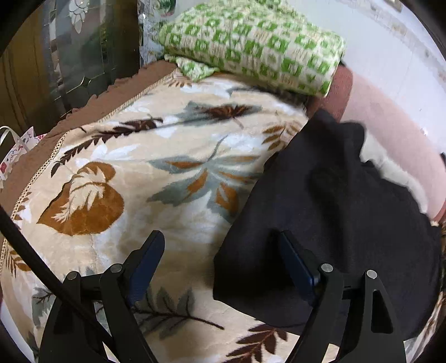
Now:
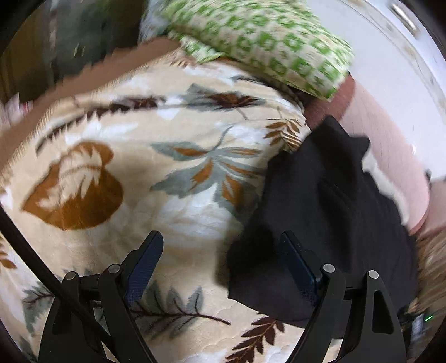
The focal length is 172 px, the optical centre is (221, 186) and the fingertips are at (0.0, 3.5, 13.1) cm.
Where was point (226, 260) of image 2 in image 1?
[213, 263]
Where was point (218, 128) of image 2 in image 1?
[213, 139]
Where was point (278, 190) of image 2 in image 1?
[265, 189]
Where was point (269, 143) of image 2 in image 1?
[267, 148]
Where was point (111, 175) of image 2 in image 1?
[114, 189]
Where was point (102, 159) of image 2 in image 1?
[106, 176]
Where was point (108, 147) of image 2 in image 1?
[111, 166]
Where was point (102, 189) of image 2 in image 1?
[106, 201]
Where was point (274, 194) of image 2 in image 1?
[260, 194]
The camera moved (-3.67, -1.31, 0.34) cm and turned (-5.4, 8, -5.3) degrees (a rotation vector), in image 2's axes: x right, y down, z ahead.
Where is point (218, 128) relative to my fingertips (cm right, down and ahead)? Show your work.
Same point in image 1: (213, 139)
Lens distortion: small
With the camera's turn undone = (213, 139) rotated by (5.4, -8, 5.3) degrees = (193, 118)
Shift in x = 193 - 218 = -25 px
Pixels from centre = 193 - 221 = -28 px
Depth = (focal length * move right - pixels from centre * move ahead) / shift = (172 * (-3.67) - (-28) * 0.34) / (-25) = (-631.24 - (-9.52)) / (-25) = -621.72 / (-25) = 24.9 cm
Right of the camera ≈ -0.5 cm
Down from the camera ≈ -8.8 cm
Offset = (right, down, depth) - fingertips = (-0.5, -8.8, 24.9) - (0.0, 3.5, 13.1) = (-0.5, -12.3, 11.8) cm
If I closed now, would that point be between the fingertips? no
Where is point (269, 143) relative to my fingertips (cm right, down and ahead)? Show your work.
Same point in image 1: (267, 148)
Lens distortion: small
With the camera's turn undone = (267, 148) rotated by (5.4, -8, 5.3) degrees = (247, 135)
Shift in x = 247 - 269 = -22 px
Pixels from centre = 247 - 221 = 26 px
Depth = (focal length * move right - pixels from centre * move ahead) / shift = (172 * (-3.67) - 26 * 0.34) / (-22) = (-631.24 - 8.84) / (-22) = -640.08 / (-22) = 29.1 cm
Right of the camera ≈ 8.5 cm
Down from the camera ≈ -7.7 cm
Offset = (right, down, depth) - fingertips = (8.5, -7.7, 29.1) - (0.0, 3.5, 13.1) = (8.5, -11.2, 16.0) cm
If I closed now, would that point be between the fingertips? no
